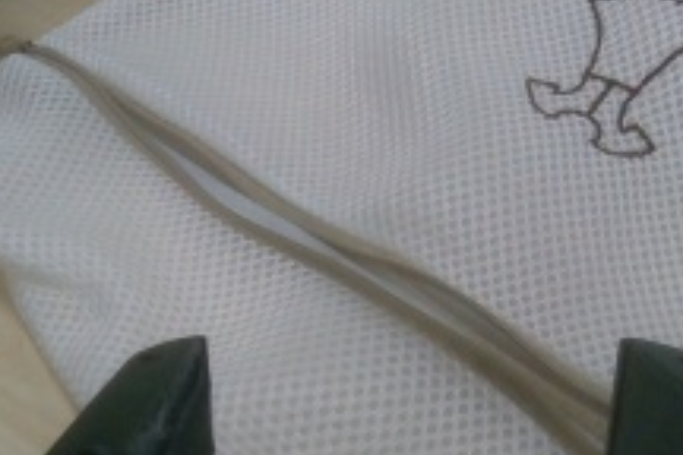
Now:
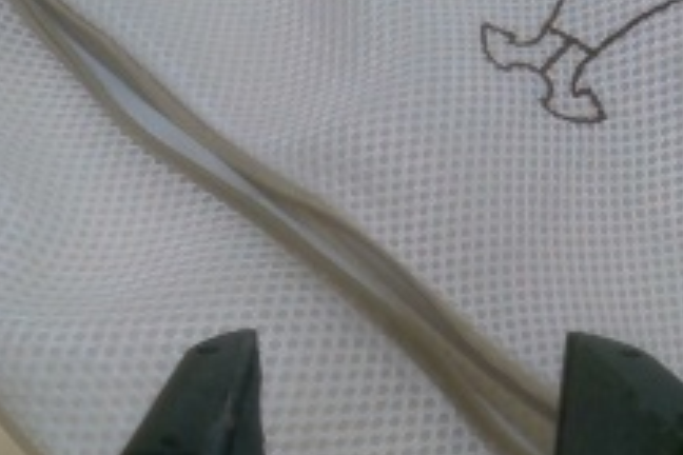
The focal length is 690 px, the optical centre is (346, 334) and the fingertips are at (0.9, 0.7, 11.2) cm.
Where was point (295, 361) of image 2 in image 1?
[394, 403]
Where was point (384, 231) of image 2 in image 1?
[461, 277]
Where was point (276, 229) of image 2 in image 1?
[362, 286]
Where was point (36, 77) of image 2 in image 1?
[133, 178]
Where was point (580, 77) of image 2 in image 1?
[625, 115]
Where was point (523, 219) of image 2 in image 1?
[589, 251]
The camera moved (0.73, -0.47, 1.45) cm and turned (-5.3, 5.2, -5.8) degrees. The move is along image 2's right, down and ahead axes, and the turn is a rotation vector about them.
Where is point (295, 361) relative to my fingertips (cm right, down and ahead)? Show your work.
Match in image 1: (394, 403)
Lens distortion: small
Corrected for the turn = (394, 403) rotated by (5.3, -5.2, 5.8) degrees = (327, 340)
Parallax in x = 327 - 295 = 32 px
Pixels from centre = 327 - 346 = -19 px
Depth = (focal length * move right - pixels from centre * move ahead) / parallax = (690 * 0.73 - (-19) * 1.45) / 32 = (503.7 - (-27.55)) / 32 = 531.25 / 32 = 16.6 cm
Right of the camera = (x - centre x) * depth / focal length = (295 - 346) * 16.6 / 690 = -1.2 cm
Down from the camera = (y - centre y) * depth / focal length = (361 - 334) * 16.6 / 690 = 0.6 cm
Offset = (right, down, depth) - fingertips = (-1.2, 0.6, 16.6) - (0.9, 0.7, 11.2) = (-2.1, -0.1, 5.4) cm
Would the fingertips close on that exact spot? no
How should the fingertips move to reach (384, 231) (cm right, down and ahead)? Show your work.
Match in image 1: (461, 277)
Lens distortion: small
Corrected for the turn = (461, 277) rotated by (5.3, -5.2, 5.8) degrees = (407, 222)
Parallax in x = 407 - 384 = 23 px
Pixels from centre = 407 - 346 = 61 px
Depth = (focal length * move right - pixels from centre * move ahead) / parallax = (690 * 0.73 - 61 * 1.45) / 23 = (503.7 - 88.45) / 23 = 415.25 / 23 = 18.1 cm
Right of the camera = (x - centre x) * depth / focal length = (384 - 346) * 18.1 / 690 = 1.0 cm
Down from the camera = (y - centre y) * depth / focal length = (231 - 334) * 18.1 / 690 = -2.7 cm
Offset = (right, down, depth) - fingertips = (1.0, -2.7, 18.1) - (0.9, 0.7, 11.2) = (0.1, -3.4, 6.9) cm
Would the fingertips close on that exact spot? no
